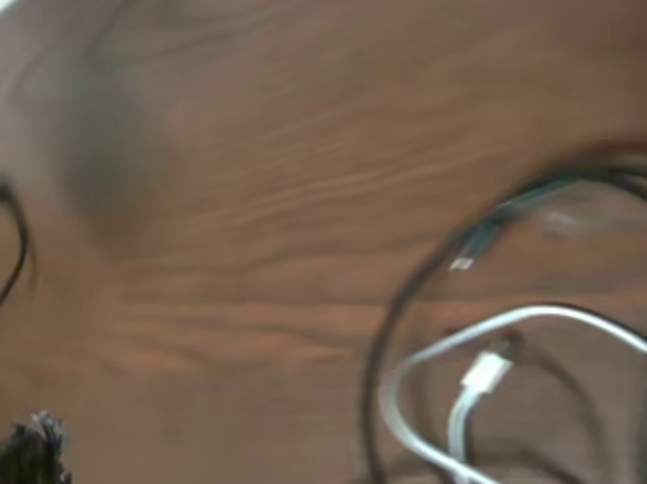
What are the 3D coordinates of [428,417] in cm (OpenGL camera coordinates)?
(4.6, -7.5, -28.4)

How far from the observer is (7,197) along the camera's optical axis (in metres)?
0.570

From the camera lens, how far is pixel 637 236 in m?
0.240

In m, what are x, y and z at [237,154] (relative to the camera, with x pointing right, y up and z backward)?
(-0.049, 0.051, -0.394)

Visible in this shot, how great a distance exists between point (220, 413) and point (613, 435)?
20.8cm

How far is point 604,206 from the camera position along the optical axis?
25.0 centimetres

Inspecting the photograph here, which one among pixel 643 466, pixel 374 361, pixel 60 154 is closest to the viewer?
pixel 643 466

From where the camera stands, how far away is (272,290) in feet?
1.169

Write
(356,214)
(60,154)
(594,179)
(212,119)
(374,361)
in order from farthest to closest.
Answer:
1. (60,154)
2. (212,119)
3. (356,214)
4. (374,361)
5. (594,179)

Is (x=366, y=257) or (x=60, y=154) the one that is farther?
(x=60, y=154)

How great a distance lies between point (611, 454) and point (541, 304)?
6.1 centimetres

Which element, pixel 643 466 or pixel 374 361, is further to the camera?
pixel 374 361

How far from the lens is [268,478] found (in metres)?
0.335

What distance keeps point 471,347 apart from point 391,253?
60 mm

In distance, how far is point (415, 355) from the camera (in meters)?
0.293

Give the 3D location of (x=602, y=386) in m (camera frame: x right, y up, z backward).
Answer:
(0.103, -0.054, -0.239)

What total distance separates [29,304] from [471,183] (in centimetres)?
37.1

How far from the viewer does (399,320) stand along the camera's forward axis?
302 mm

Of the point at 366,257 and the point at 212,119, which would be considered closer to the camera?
the point at 366,257

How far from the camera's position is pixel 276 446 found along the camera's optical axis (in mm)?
336

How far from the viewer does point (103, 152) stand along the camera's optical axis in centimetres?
48.8

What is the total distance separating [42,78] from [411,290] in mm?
417

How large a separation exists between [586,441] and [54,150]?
449 mm
